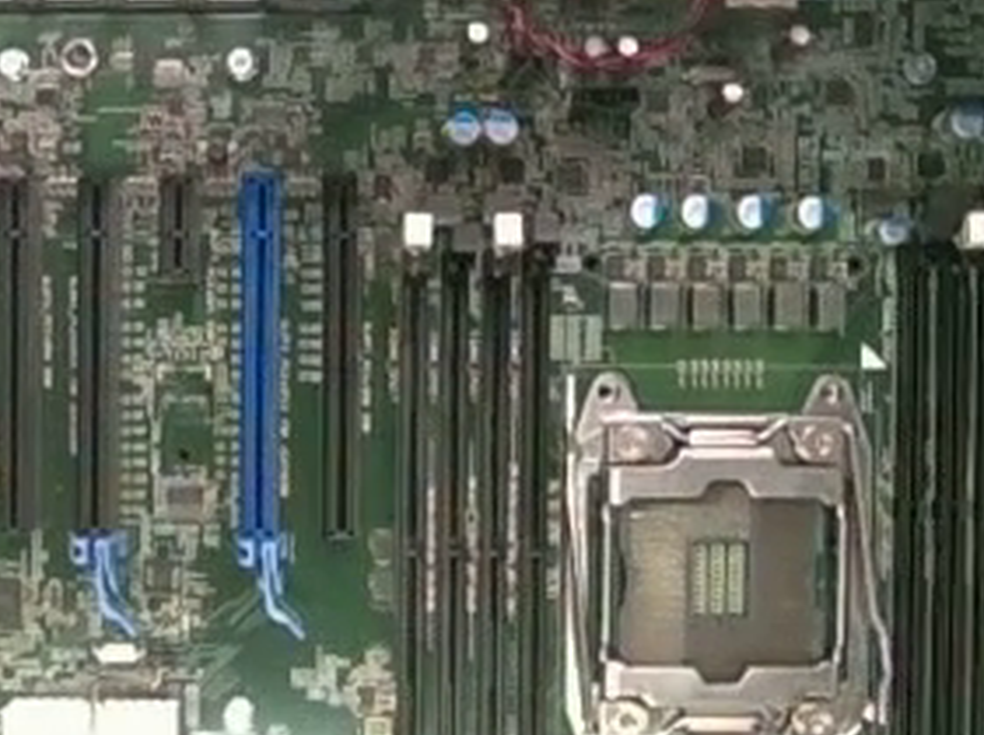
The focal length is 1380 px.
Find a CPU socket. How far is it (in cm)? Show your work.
Location: (726, 624)
Edges: (565, 577), (873, 577)
Apparent size = 873 − 565 = 308 px
Actual size ≈ 7.8 cm
Depth = focal length × actual size / apparent size = 1380 × 7.8 / 308 = 34.9 cm
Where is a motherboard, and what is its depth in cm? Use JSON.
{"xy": [383, 428], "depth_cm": 35.0}
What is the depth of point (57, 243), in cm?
35.2
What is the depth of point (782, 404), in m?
0.347
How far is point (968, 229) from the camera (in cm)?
32.7
